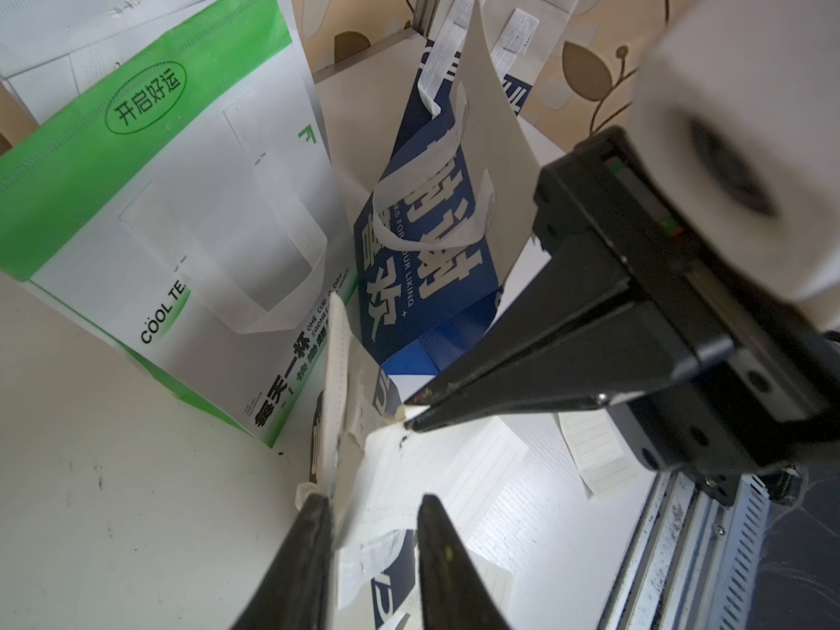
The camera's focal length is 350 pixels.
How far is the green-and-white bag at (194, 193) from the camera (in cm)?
19.8
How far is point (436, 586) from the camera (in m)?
0.068
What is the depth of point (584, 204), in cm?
11.5
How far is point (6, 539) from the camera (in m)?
0.285
